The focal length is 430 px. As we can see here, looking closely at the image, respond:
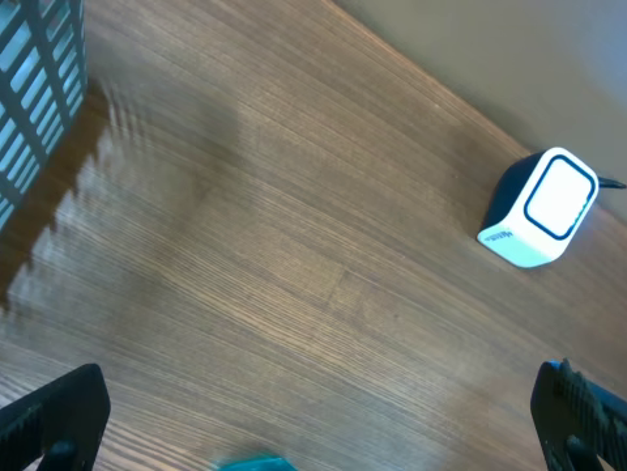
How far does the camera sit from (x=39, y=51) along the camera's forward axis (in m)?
0.248

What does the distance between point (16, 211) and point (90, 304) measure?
10.1 cm

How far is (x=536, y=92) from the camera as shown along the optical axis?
1.647 feet

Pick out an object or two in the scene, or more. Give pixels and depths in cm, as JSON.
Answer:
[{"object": "scanner", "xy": [541, 208], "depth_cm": 47.2}]

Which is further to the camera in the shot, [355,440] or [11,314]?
[355,440]

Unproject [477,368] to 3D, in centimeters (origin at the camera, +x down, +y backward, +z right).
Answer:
(15.5, -49.0, 19.2)

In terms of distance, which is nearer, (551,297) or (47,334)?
(47,334)

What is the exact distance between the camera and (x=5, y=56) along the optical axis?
21.6 centimetres

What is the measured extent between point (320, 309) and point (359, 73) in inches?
11.14

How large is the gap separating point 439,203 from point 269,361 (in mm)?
273

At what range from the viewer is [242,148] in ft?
1.455

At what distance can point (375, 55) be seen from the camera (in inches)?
20.49

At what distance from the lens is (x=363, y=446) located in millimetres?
430

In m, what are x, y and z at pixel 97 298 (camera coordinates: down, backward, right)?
(0.056, -0.375, -0.190)

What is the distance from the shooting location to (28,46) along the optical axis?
23.2 cm

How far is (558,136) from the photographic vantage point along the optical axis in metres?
0.545

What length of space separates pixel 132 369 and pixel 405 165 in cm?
36.2
